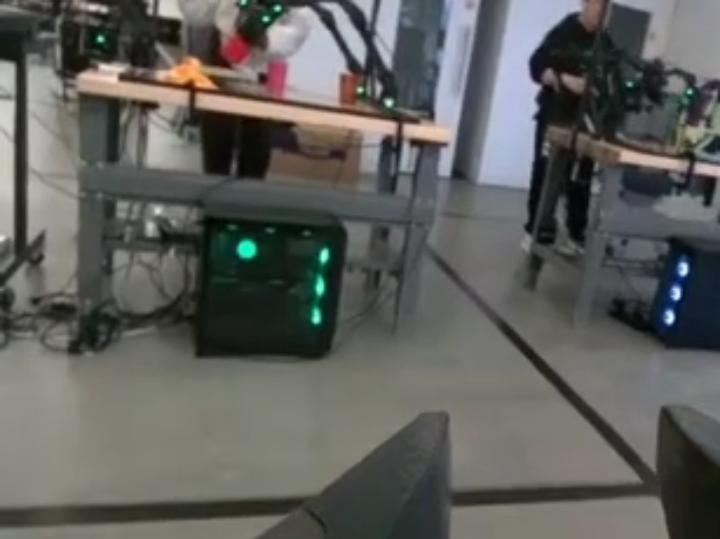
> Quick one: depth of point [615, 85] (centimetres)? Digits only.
325.9
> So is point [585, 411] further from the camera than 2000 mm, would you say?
Yes.
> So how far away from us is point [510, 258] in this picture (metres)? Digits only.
4.253
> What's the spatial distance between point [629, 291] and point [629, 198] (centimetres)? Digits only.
46.2
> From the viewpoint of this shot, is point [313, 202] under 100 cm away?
No.
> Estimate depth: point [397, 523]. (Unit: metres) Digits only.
0.070
